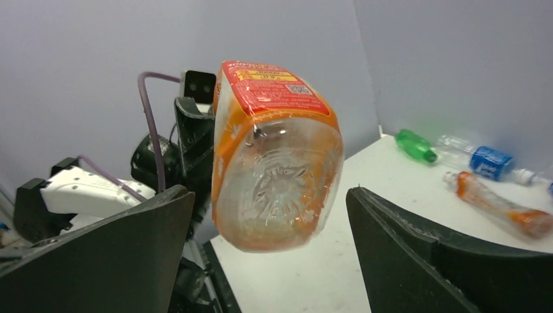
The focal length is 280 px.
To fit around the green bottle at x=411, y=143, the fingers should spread 63 mm.
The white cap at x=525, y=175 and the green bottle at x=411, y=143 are 270 mm apart.
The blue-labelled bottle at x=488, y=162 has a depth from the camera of 649 mm.
